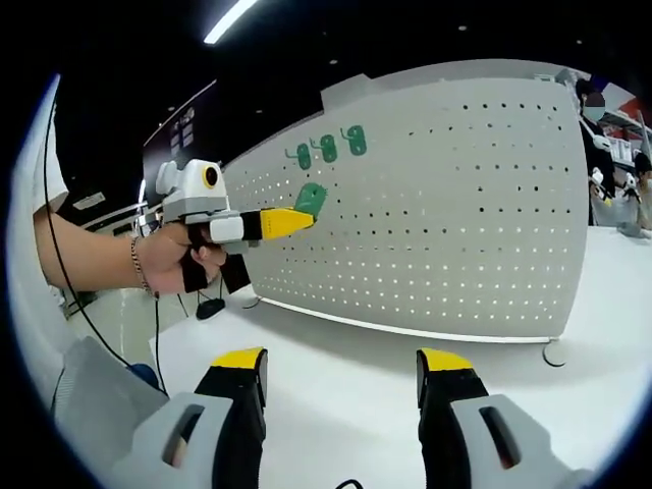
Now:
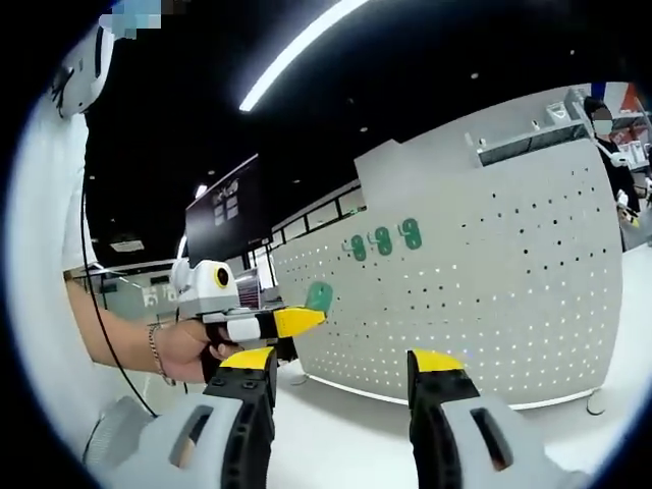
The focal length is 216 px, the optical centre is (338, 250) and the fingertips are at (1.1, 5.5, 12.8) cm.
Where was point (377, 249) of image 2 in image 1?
[322, 156]
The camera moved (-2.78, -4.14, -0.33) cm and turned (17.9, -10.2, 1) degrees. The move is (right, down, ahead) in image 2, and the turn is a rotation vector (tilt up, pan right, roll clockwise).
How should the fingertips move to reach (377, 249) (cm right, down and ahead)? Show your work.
Same point in image 1: (322, 156)
Lens distortion: too large to triangulate
Estimated depth ≈ 34.5 cm
Right of the camera ≈ 6.3 cm
Down from the camera ≈ -0.3 cm
Offset = (right, down, depth) - fingertips = (6.3, -0.3, 34.5) - (1.1, 5.5, 12.8) = (5.2, -5.8, 21.7) cm
Would closing now pinch that exact spot? no
